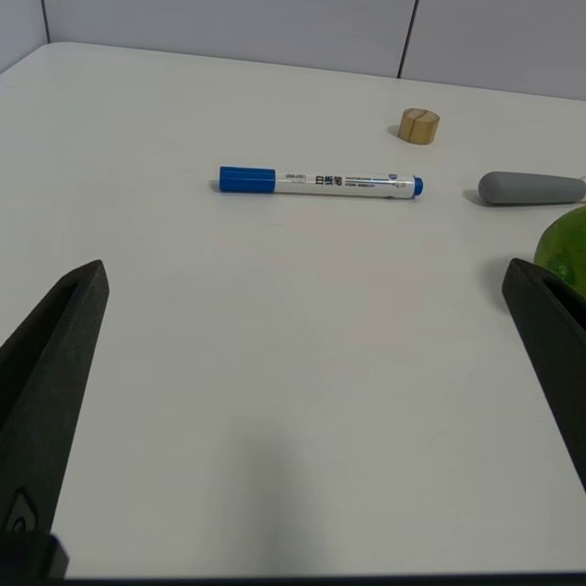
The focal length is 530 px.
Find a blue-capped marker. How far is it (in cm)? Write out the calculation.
Pixel: (245, 180)
Endpoints: (219, 178), (422, 187)
Size in pixels = √((422 − 219)² + (187 − 178)²) = 203 px
Physical size ≈ 14.3 cm
Depth = focal length × physical size ÷ size in pixels = 530 × 14.3 ÷ 203 = 37.3 cm
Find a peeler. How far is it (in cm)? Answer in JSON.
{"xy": [505, 188], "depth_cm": 37.0}
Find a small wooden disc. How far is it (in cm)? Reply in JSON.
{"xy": [418, 124], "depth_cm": 44.7}
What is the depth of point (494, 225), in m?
0.363
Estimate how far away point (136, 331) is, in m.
0.255
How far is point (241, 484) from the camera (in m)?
0.200
